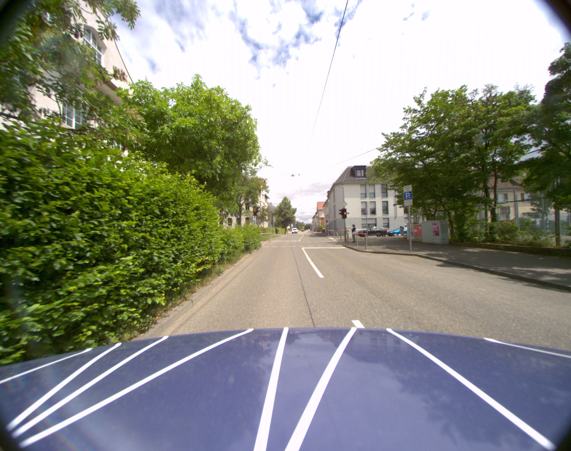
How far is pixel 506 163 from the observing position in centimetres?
941

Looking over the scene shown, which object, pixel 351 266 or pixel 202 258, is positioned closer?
pixel 202 258

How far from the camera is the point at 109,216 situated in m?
2.35

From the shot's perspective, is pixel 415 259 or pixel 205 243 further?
pixel 415 259

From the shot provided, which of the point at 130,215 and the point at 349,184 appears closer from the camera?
the point at 130,215

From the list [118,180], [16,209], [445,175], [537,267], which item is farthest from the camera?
[445,175]

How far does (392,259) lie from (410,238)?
807 centimetres

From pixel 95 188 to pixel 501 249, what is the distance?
14224 millimetres

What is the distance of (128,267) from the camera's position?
8.32 feet

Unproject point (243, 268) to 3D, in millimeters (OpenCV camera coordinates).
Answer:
(-1763, 1675, 8290)

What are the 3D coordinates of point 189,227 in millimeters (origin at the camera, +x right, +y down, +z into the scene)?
(-2086, 4, 4296)

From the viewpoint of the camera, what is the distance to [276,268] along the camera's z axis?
8.08 metres

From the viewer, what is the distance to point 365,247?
14108 mm

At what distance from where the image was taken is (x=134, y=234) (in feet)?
8.48

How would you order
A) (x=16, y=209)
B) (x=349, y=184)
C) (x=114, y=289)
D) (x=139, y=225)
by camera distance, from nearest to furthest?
(x=16, y=209) < (x=114, y=289) < (x=139, y=225) < (x=349, y=184)

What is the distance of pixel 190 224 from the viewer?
425 centimetres

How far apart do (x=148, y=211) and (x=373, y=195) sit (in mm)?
35058

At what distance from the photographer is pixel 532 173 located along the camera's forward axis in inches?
338

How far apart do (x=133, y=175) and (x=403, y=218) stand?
37005 mm

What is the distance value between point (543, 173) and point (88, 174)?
13.0 metres

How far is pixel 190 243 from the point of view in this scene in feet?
13.8

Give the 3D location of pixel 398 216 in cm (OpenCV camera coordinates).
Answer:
(1845, -193, 3304)

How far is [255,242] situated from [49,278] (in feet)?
35.2
